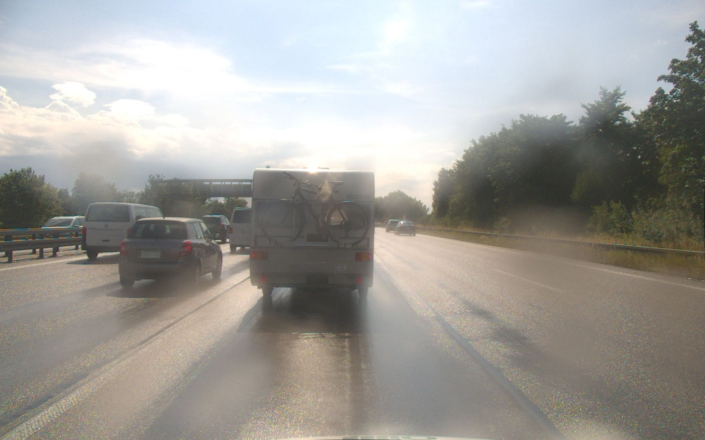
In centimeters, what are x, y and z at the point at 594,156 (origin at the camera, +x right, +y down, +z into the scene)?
(1448, -352, 3632)

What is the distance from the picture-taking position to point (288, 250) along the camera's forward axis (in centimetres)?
994

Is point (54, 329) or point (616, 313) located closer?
point (54, 329)

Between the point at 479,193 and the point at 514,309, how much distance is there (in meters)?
49.9

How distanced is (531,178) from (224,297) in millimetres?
33145

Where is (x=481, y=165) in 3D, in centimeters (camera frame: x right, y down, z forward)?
(1037, -407, 5000)

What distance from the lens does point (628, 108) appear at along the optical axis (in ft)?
129

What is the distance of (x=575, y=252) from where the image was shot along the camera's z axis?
2665 centimetres

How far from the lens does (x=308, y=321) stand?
989 centimetres

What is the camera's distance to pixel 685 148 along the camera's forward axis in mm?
23697

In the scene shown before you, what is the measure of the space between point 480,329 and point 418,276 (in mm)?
8001

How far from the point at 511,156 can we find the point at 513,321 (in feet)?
115

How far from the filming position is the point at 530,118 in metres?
43.3

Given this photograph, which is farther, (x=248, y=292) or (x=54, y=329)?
(x=248, y=292)

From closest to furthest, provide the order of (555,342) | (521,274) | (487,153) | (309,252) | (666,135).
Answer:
1. (555,342)
2. (309,252)
3. (521,274)
4. (666,135)
5. (487,153)

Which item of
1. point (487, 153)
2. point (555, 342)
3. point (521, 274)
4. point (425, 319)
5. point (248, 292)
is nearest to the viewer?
point (555, 342)

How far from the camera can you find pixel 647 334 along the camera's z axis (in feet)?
27.3

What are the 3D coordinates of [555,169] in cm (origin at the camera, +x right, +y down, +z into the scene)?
(1317, -298, 3962)

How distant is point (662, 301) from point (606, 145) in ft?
94.0

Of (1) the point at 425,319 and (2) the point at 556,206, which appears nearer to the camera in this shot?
(1) the point at 425,319

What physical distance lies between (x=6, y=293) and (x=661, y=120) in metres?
23.1

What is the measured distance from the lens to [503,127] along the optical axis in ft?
154

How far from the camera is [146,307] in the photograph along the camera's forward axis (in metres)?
10.0
